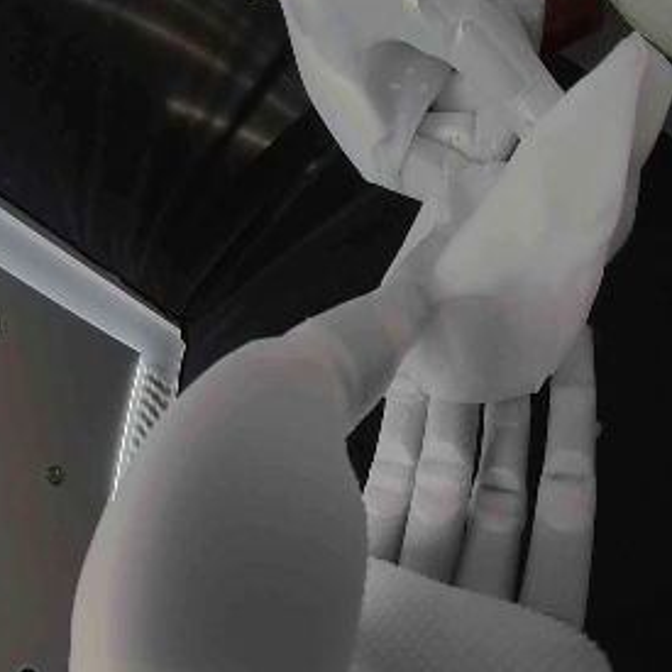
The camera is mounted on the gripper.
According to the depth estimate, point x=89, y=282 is 4.5 ft from the camera.
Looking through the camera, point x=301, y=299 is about 3.5 ft away.
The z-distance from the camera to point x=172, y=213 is 4.1 ft.
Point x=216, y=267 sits 4.8 ft from the camera.
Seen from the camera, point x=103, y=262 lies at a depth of 4.6 ft.
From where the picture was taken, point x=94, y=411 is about 3.9 ft away.
